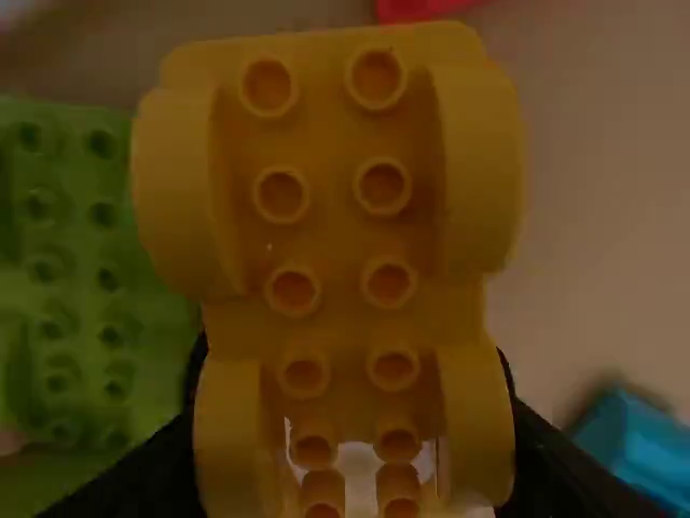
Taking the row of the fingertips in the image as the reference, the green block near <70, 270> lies above it.
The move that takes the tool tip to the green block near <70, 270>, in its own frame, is 67 millimeters to the left, 28 millimeters up and 17 millimeters forward.
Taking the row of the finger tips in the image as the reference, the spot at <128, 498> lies below it.
